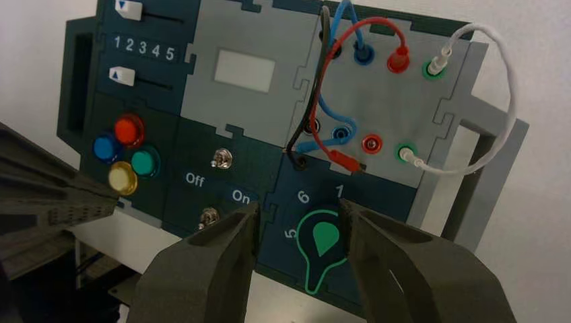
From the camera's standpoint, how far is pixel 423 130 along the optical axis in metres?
0.191

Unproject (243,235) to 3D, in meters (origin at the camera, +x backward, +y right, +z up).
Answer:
(-0.103, -0.014, -0.026)

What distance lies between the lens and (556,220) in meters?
0.245

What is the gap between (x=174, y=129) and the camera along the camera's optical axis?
0.828ft

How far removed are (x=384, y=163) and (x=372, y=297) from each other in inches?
4.52

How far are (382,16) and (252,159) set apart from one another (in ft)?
0.453

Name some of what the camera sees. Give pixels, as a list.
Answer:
- blue plug (309, 144)
- white wire (510, 87)
- black wire (325, 40)

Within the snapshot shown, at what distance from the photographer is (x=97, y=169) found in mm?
286

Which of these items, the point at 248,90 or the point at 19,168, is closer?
the point at 19,168

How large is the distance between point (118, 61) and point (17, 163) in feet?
0.536

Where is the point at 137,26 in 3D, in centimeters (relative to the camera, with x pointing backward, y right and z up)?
(-25.1, -12.7, 12.0)

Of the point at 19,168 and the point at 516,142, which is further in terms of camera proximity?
the point at 516,142

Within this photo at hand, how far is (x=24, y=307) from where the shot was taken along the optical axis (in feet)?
1.153

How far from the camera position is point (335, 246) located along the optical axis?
0.198m

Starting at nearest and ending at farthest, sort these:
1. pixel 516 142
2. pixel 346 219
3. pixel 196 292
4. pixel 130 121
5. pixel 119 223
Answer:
pixel 196 292
pixel 346 219
pixel 516 142
pixel 130 121
pixel 119 223

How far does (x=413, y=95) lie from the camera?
19.0 cm

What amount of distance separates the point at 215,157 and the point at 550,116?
282 millimetres

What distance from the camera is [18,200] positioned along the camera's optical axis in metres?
0.124
